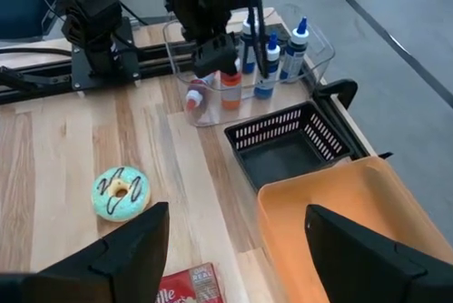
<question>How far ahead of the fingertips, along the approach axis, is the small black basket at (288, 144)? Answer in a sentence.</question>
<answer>Measured along the approach axis, the fingertips are short of the small black basket at (288, 144) by 38 cm.</answer>
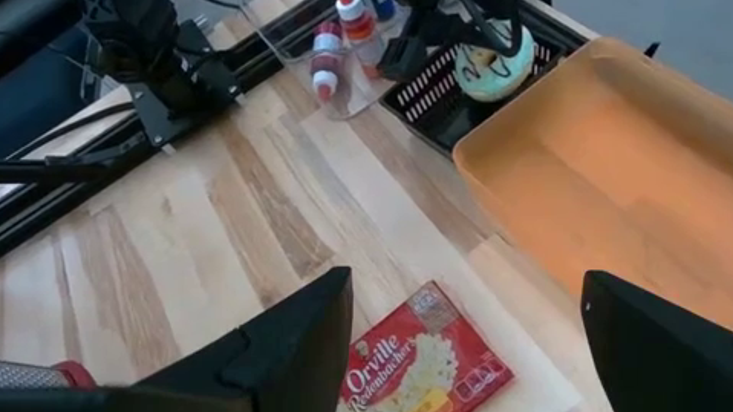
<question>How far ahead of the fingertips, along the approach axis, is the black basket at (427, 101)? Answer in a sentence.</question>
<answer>Measured along the approach axis, the fingertips are short of the black basket at (427, 101) by 44 cm.</answer>
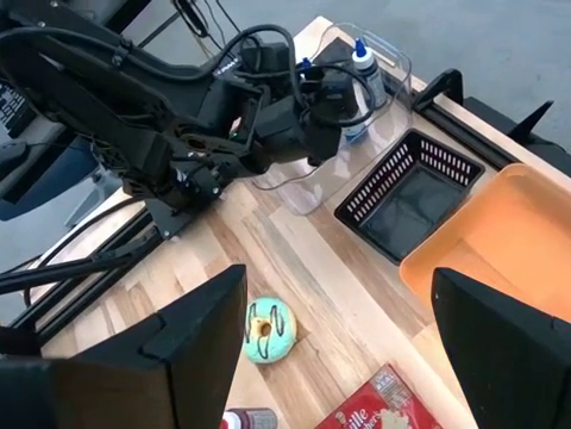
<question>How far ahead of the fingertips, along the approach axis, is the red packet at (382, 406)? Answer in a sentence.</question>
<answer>Measured along the approach axis, the fingertips are short of the red packet at (382, 406) by 22 cm.</answer>
